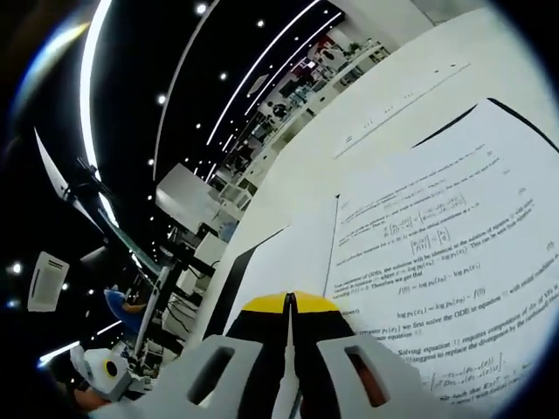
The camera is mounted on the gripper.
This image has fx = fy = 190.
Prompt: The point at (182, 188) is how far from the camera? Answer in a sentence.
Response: I'd estimate 161.8 inches.

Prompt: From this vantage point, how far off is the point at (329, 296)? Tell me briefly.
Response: Roughly 4.7 inches.

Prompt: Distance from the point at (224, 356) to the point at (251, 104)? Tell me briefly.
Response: Best guess: 244.8 inches.

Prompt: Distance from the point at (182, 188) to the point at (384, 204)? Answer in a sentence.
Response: The distance is about 190.3 inches.

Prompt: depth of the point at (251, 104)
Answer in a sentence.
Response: The depth is 199.2 inches.

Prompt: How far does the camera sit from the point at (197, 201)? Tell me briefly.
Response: Looks like 162.0 inches.

